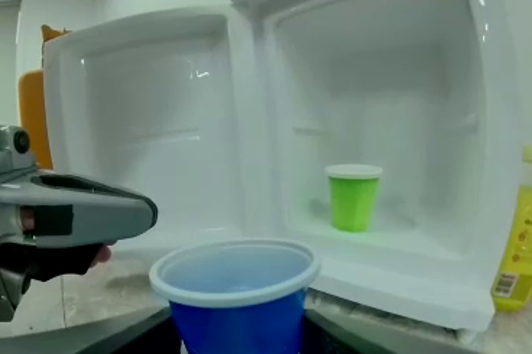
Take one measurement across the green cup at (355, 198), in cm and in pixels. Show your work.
Actual span ≈ 5.7 cm
Endpoints: (330, 198), (375, 198)
Apparent span = 375 - 330 = 45 px
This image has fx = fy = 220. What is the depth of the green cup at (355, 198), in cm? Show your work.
Distance from the camera = focal length × actual span / apparent span = 220 × 5.7 / 45 = 27.9 cm
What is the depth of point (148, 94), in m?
0.287
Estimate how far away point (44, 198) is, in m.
0.096
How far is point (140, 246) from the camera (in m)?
0.321
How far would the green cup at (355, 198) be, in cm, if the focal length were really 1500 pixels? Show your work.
Distance from the camera = focal length × actual span / apparent span = 1500 × 5.7 / 45 = 190.0 cm
